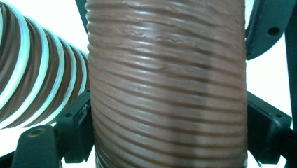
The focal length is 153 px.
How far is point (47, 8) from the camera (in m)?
0.210
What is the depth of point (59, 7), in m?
0.205
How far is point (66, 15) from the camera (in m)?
0.199
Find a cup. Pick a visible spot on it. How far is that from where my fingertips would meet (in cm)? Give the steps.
Where the fingertips would meet: at (161, 94), depth: about 11.4 cm
Cup: at (168, 86), depth: about 4.7 cm
Forward = object depth - fingertip depth = 4.7 - 11.4 = -6.7 cm
Right of the fingertips: about -0.3 cm
Down from the fingertips: about -0.7 cm
Straight-line distance = sqrt(forward^2 + right^2 + down^2) = sqrt((-6.7)^2 + (-0.3)^2 + (-0.7)^2) = 6.7 cm
